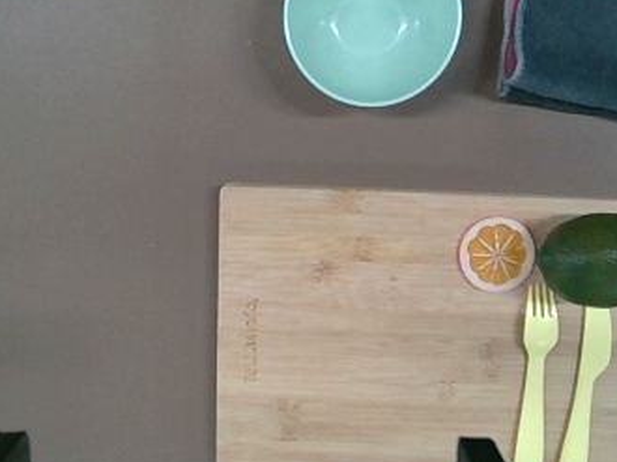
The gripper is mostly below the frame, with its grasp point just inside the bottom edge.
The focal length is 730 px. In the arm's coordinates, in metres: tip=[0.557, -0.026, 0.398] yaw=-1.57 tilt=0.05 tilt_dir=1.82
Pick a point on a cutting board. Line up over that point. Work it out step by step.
Cutting board: at (361, 356)
Going straight down, the gripper lands at: (301, 206)
Gap right in the image ≈ 0.045 m
Gap up in the image ≈ -0.119 m
Image right, in the arm's axes = (cos(yaw), sin(yaw)) = (cos(-1.57), sin(-1.57)) = (0.001, -1.000)
Image up, in the arm's axes = (-sin(yaw), cos(yaw)) = (1.000, 0.001)
Move = gap right × image right + gap up × image up = 0.045 × (0.001, -1.000) + (-0.119) × (1.000, 0.001) = (-0.119, -0.045) m
New position = tip + move = (0.557, -0.026) + (-0.119, -0.045) = (0.438, -0.071) m
Distance to move = √((-0.119)² + (-0.045)²) = 0.127 m
Lined up already (within 0.02 m)? 0.127 ≥ 0.02, so no
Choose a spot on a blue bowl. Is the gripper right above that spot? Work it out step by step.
Blue bowl: at (374, 10)
Going straight down, the gripper lands at: (301, 206)
Gap right in the image ≈ 0.053 m
Gap up in the image ≈ 0.143 m
Image right, in the arm's axes = (cos(yaw), sin(yaw)) = (cos(-1.57), sin(-1.57)) = (0.001, -1.000)
Image up, in the arm's axes = (-sin(yaw), cos(yaw)) = (1.000, 0.001)
Move = gap right × image right + gap up × image up = 0.053 × (0.001, -1.000) + 0.143 × (1.000, 0.001) = (0.143, -0.053) m
New position = tip + move = (0.557, -0.026) + (0.143, -0.053) = (0.700, -0.079) m
Distance to move = √(0.143² + (-0.053)²) = 0.153 m
Lined up (within 0.02 m)? 0.153 ≥ 0.02, so no
